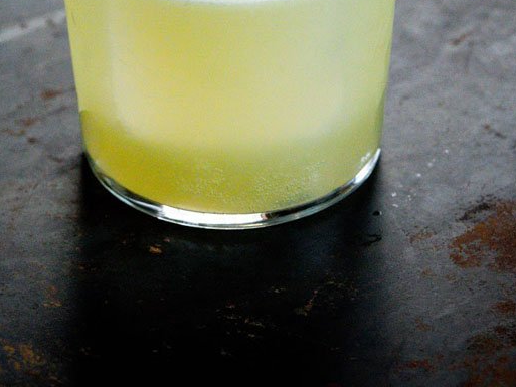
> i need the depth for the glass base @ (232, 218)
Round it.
about 46 centimetres
